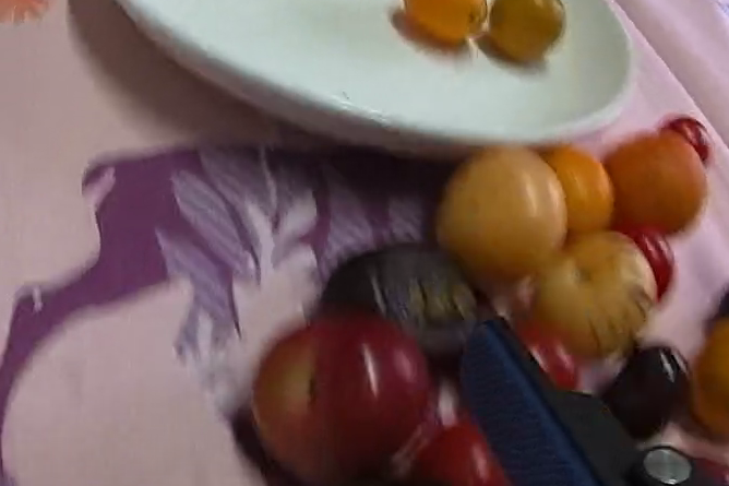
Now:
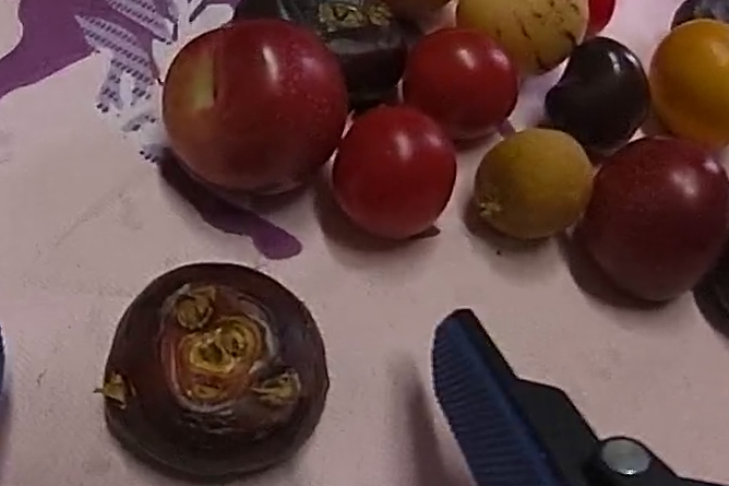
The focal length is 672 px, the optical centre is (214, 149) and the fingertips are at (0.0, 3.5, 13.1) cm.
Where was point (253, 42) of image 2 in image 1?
[355, 345]
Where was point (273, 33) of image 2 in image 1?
[373, 334]
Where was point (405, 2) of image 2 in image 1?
[484, 280]
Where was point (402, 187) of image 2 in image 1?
out of view
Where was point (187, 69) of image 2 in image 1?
[286, 362]
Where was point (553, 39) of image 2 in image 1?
[618, 342]
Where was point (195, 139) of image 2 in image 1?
[286, 431]
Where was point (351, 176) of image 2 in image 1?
[425, 478]
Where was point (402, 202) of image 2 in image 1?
out of view
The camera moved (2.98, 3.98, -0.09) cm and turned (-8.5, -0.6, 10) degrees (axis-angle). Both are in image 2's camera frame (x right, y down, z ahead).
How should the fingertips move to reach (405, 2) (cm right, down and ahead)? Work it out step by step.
Match in image 1: (484, 280)
Lens distortion: too large to triangulate
Estimated depth ≈ 18.9 cm
Right of the camera ≈ 5.6 cm
Down from the camera ≈ -4.3 cm
Offset = (right, down, depth) − fingertips = (5.6, -4.3, 18.9) − (0.0, 3.5, 13.1) = (5.6, -7.8, 5.8) cm
Is that point where the fingertips would close? no
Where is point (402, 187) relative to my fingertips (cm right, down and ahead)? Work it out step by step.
Match in image 1: out of view, so can't triangulate
Estimated depth ≈ 13.7 cm
Right of the camera = (x − centre x) × depth / focal length = (402 − 214) × 13.7 / 672 = 3.8 cm
Down from the camera = (y − centre y) × depth / focal length = (187 − 149) × 13.7 / 672 = 0.8 cm
Offset = (right, down, depth) − fingertips = (3.8, 0.8, 13.7) − (0.0, 3.5, 13.1) = (3.8, -2.7, 0.6) cm
Is that point where the fingertips would close? no
